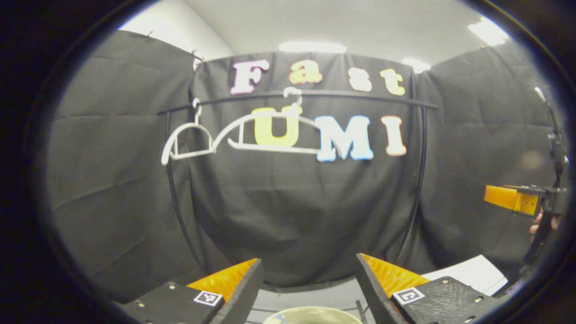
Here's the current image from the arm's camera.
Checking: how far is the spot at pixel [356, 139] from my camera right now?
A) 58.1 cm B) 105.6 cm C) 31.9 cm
B

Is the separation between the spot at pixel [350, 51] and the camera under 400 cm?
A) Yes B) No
A

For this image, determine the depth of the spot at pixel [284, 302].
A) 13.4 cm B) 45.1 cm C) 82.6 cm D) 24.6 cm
C

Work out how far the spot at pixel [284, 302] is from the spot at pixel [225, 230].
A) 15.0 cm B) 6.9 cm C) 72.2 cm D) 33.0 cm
C

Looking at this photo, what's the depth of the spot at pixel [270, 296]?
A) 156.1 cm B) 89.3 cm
B

